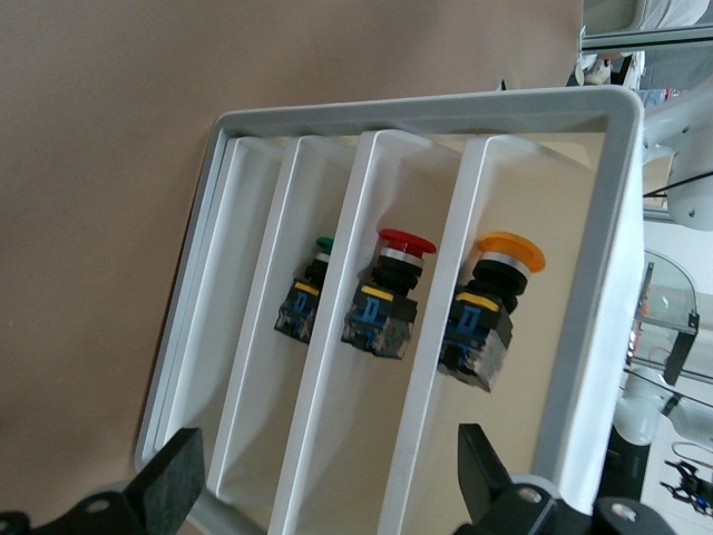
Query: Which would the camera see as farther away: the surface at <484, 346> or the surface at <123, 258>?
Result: The surface at <123, 258>
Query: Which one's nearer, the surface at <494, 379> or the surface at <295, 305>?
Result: The surface at <494, 379>
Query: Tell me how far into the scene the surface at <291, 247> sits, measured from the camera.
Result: Approximately 30.9 centimeters
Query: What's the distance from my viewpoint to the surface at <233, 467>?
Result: Approximately 29.2 centimeters
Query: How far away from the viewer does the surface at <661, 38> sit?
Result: Approximately 109.4 centimeters
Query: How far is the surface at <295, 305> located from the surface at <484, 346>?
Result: Approximately 14.9 centimeters
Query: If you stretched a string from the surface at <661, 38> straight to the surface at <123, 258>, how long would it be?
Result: Approximately 135.9 centimeters
